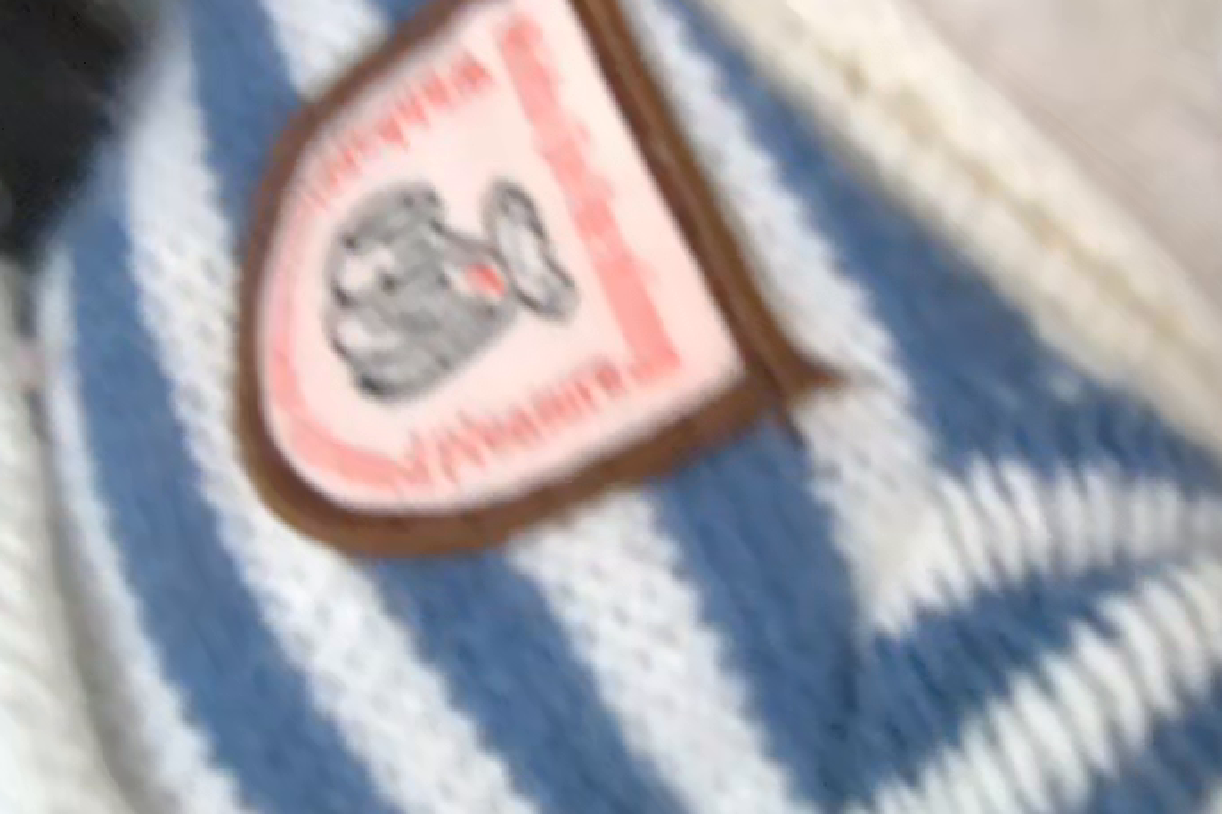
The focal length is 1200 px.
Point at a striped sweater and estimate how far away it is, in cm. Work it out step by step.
Position in the image: (727, 765)
Edges: (125, 788), (862, 150)
Span in pixels = sqrt((862 - 125)^2 + (788 - 150)^2) = 975 px
Physical span ≈ 5.8 cm
Depth = focal length * physical span / span in pixels = 1200 * 5.8 / 975 = 7.1 cm
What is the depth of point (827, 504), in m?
0.07
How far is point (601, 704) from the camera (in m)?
0.07
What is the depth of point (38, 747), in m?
0.07
